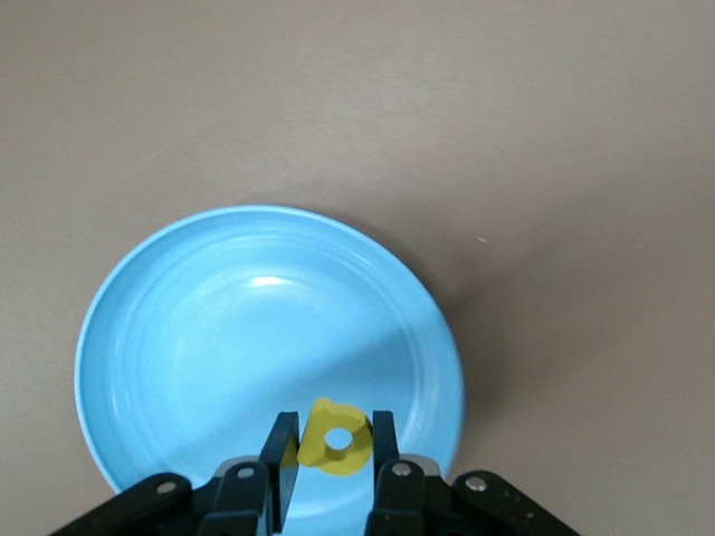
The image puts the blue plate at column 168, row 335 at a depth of 23.3cm.
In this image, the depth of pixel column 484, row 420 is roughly 23.8cm.
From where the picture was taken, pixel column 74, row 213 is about 23.0cm away.
